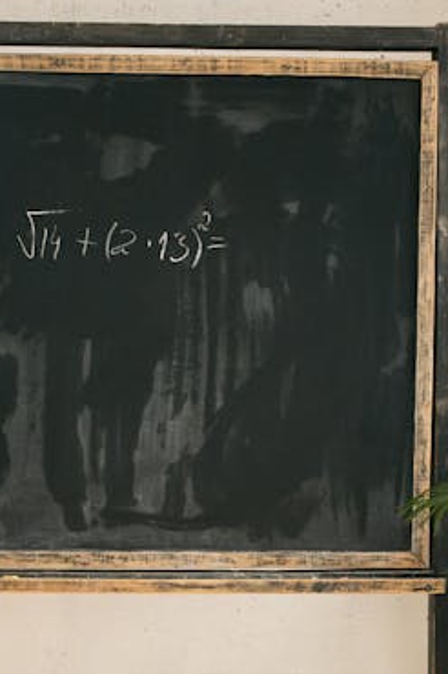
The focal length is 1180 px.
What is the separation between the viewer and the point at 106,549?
2285mm

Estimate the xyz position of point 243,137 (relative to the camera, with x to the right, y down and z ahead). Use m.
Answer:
(0.04, -0.38, 2.37)

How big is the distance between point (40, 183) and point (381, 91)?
68 cm

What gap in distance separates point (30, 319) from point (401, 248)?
737 mm

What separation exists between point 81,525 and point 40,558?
0.10 m

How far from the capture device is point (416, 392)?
2.33 metres

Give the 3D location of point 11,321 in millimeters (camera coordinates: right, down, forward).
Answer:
(-415, -31, 2314)

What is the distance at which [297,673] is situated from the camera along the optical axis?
2609 mm

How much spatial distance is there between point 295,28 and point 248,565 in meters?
1.03

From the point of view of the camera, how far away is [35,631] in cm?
257

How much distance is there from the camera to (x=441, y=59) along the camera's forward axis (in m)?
2.36

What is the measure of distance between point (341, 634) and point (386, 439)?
540mm

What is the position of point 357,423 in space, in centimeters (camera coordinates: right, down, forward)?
(26, 17, 235)

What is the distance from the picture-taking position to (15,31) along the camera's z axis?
2.30 metres

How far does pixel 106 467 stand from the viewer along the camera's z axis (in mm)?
2312

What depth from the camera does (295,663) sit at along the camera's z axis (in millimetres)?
2609

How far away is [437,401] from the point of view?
232 centimetres

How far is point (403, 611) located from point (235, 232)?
0.94 metres
